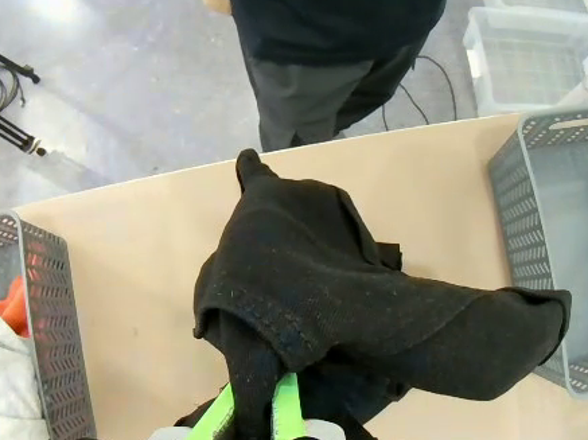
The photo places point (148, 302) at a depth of 1.9 ft.
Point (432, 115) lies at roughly 5.0 ft from the camera.
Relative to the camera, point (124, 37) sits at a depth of 5.3 ft.
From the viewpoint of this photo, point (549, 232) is 1.9 ft away.
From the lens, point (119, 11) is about 5.4 ft away.
